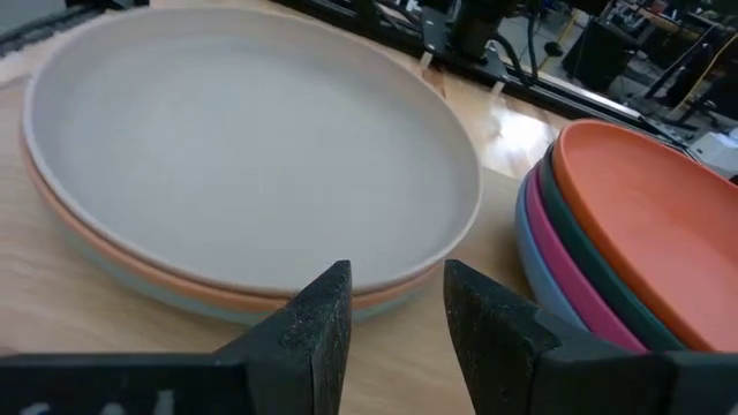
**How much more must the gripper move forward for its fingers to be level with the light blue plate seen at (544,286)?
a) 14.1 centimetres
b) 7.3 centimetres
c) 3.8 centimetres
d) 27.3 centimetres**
c) 3.8 centimetres

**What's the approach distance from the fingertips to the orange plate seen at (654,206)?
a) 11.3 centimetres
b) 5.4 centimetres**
a) 11.3 centimetres

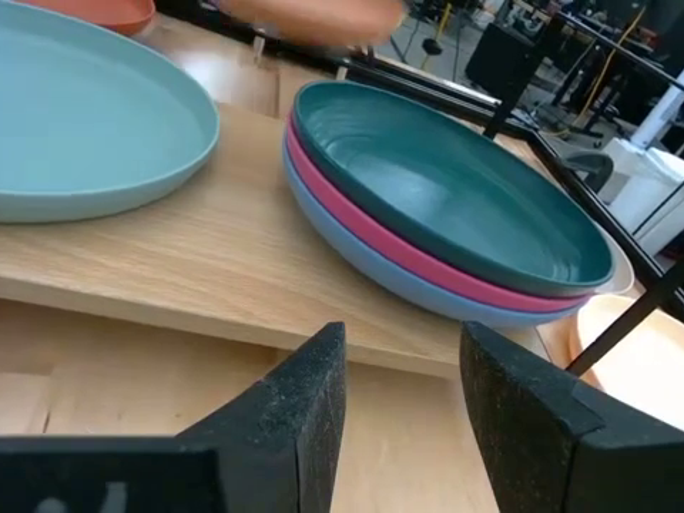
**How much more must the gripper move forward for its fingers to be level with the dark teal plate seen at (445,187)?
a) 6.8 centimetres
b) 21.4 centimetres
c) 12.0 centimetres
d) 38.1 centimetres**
b) 21.4 centimetres

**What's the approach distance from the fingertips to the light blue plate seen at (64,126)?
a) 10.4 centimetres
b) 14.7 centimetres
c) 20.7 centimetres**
b) 14.7 centimetres

